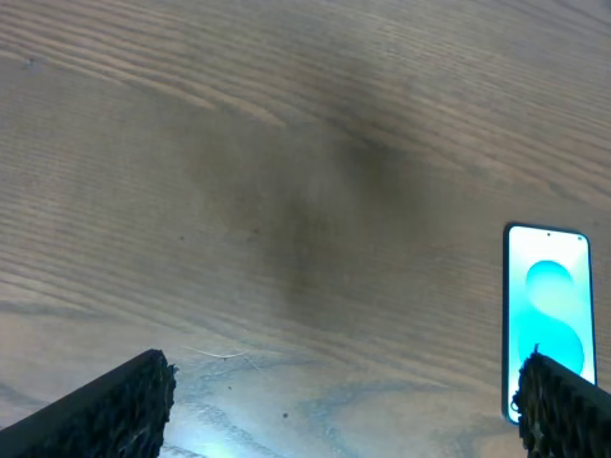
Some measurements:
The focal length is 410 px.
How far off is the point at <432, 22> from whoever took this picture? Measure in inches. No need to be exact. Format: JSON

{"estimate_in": 16}

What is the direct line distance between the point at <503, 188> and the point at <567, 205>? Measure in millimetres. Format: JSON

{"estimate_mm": 62}

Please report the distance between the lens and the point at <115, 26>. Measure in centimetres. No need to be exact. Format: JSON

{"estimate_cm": 38}

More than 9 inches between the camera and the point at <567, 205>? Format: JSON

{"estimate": true}

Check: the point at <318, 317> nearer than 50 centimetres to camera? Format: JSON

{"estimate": true}

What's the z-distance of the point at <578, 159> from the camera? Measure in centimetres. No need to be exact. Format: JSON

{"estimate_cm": 36}

